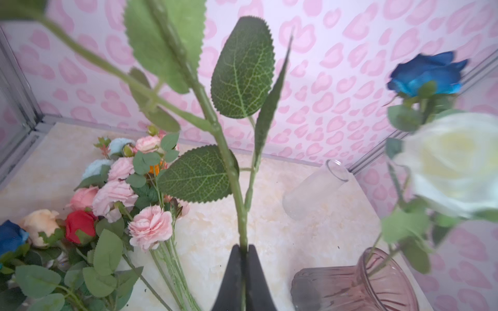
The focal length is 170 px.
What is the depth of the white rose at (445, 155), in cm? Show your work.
Real span ≈ 5.6 cm
Edges: (445, 116), (445, 214)
Span in the image = 214 − 116 = 98 px
Depth = focal length × real span ÷ span in the image = 170 × 5.6 ÷ 98 = 9.7 cm
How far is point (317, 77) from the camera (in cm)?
50.7
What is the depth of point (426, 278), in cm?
60.5
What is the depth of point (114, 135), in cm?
49.1
